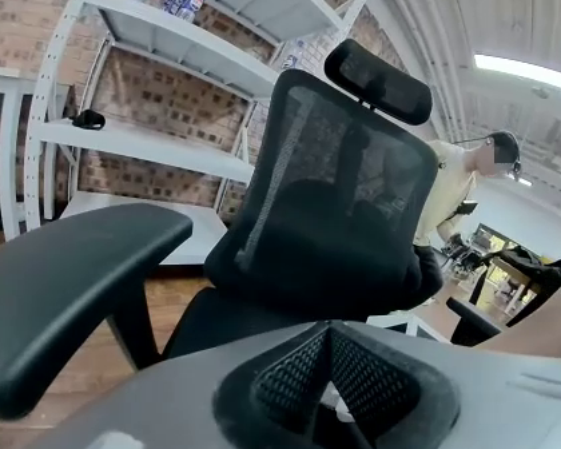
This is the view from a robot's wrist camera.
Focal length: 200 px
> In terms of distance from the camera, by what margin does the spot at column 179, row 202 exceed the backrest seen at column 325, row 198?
38.2 in
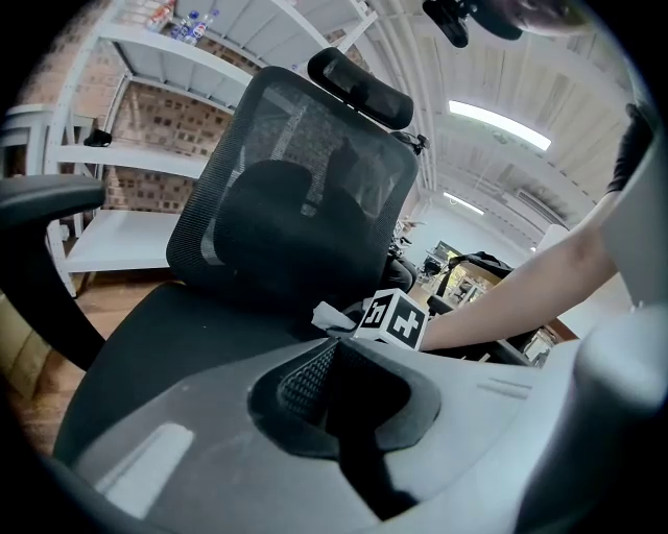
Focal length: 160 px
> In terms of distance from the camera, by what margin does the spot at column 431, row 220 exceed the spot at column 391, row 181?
157.3 in
